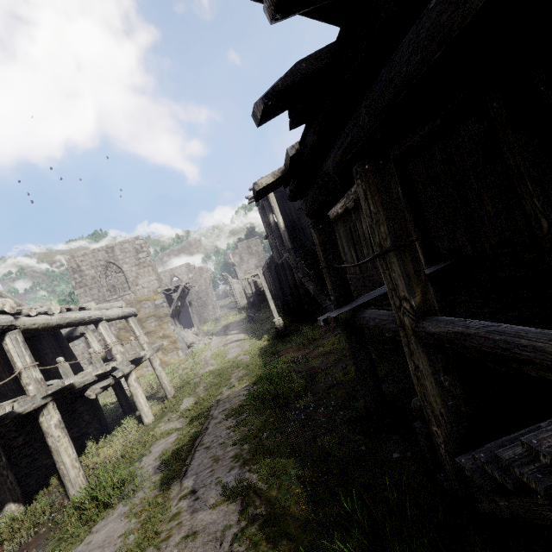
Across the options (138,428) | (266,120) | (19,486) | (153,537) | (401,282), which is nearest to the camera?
(266,120)

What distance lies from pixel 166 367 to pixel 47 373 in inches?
448

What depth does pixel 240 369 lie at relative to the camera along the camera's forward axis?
13.1 metres

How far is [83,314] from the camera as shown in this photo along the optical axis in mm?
10422

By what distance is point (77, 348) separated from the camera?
22734 mm

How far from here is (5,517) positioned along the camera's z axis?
21.5 ft

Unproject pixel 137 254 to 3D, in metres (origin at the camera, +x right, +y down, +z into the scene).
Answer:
(-11.76, -1.87, 23.45)

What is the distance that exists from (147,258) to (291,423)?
831 inches

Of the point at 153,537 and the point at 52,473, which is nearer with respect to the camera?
the point at 153,537

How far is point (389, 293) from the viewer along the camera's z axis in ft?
10.3

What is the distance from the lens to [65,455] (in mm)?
7023

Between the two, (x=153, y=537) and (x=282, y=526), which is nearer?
(x=282, y=526)

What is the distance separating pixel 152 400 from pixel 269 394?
9.64 m

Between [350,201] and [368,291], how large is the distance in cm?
292

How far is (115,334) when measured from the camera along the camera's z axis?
2228 centimetres

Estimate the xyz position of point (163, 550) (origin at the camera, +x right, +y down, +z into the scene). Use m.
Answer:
(-1.62, 3.95, 3.96)

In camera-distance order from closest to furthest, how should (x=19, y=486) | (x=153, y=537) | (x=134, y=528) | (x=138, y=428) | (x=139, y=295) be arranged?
(x=153, y=537) → (x=134, y=528) → (x=19, y=486) → (x=138, y=428) → (x=139, y=295)

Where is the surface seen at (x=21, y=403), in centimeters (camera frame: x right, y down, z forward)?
(-602, 300, 652)

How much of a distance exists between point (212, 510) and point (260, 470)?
0.93 metres

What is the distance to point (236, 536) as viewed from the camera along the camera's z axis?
368 centimetres

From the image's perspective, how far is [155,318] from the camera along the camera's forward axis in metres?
23.0

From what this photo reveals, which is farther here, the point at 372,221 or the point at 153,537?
the point at 153,537

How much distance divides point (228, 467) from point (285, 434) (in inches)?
55.9
